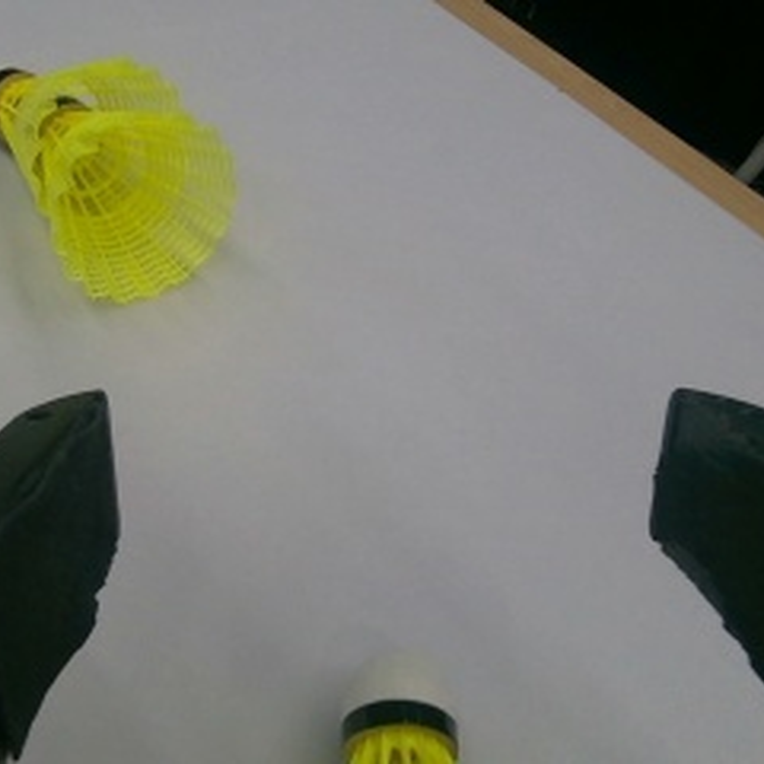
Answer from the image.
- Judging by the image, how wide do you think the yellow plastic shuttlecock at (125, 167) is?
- 56 millimetres.
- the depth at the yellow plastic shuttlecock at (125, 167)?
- 243 millimetres.
